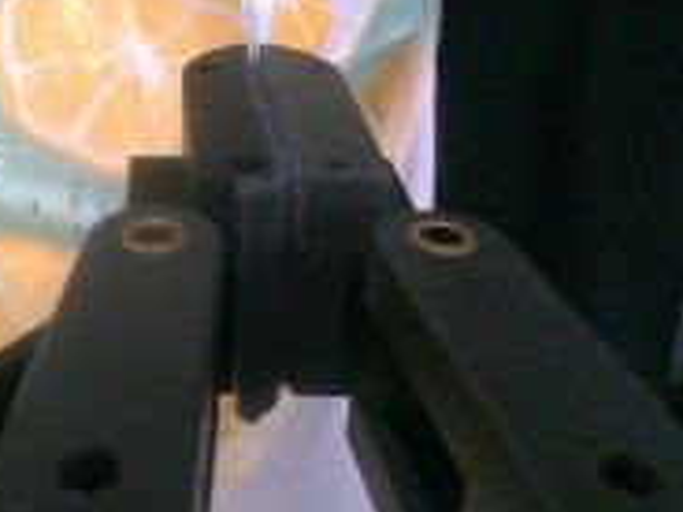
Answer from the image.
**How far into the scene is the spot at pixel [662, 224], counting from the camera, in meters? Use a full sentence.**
The spot at pixel [662, 224] sits 0.301 m from the camera.

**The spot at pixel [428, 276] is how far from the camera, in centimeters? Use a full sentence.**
From where the picture was taken, the spot at pixel [428, 276] is about 8.0 cm away.

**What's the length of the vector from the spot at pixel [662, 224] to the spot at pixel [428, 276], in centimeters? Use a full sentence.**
The distance separating the spot at pixel [662, 224] and the spot at pixel [428, 276] is roughly 24.3 cm.

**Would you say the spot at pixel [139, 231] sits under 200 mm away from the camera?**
yep

